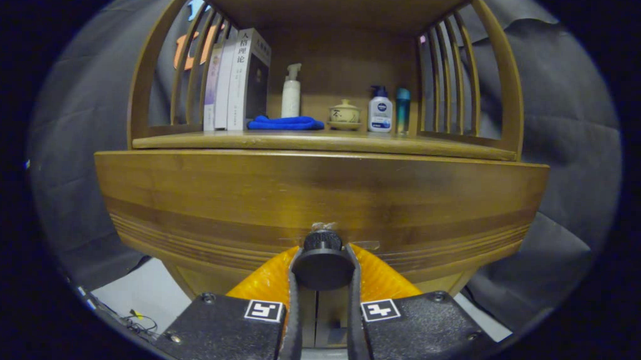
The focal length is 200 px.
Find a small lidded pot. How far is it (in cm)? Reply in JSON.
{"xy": [344, 113], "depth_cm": 42.3}
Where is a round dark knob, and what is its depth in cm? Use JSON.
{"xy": [321, 262], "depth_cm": 10.3}
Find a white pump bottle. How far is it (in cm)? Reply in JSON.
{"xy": [290, 92], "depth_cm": 43.3}
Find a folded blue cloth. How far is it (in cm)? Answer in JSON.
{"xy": [285, 123], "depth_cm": 34.5}
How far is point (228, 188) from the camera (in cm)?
15.0
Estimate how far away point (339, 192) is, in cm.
15.3
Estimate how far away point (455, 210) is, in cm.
16.3
